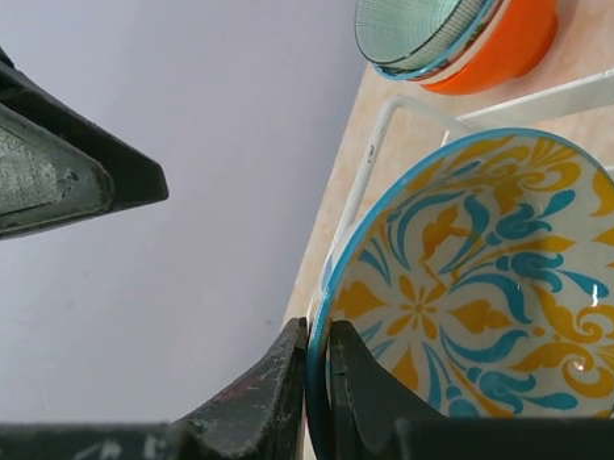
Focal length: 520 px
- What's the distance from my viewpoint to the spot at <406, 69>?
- 32.0 centimetres.
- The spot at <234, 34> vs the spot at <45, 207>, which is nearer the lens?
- The spot at <45, 207>.
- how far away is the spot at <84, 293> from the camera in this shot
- 63.9 centimetres.
